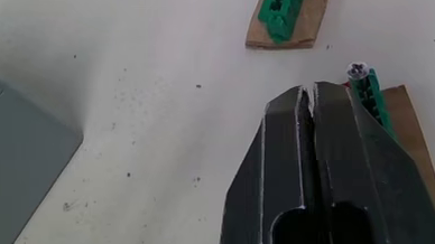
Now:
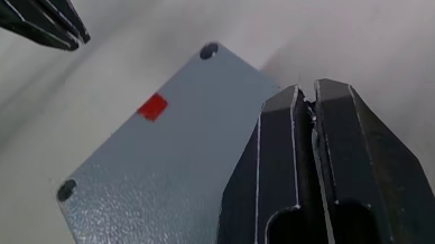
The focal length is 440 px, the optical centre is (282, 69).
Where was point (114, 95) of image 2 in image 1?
out of view
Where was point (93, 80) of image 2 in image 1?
out of view
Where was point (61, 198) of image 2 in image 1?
out of view
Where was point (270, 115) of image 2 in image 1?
on the gripper
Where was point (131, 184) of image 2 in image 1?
out of view
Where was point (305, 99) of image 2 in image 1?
on the gripper
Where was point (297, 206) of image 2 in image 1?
on the gripper
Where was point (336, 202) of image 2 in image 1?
on the gripper
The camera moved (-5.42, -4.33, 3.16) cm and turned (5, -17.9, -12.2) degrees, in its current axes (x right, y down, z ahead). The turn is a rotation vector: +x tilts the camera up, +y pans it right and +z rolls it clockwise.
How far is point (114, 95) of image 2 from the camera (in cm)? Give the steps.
In image 1: out of view, so can't triangulate
Depth by eye ~ 22.1 cm
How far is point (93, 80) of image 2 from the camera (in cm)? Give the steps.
In image 1: out of view, so can't triangulate
Depth by eye ~ 23.3 cm
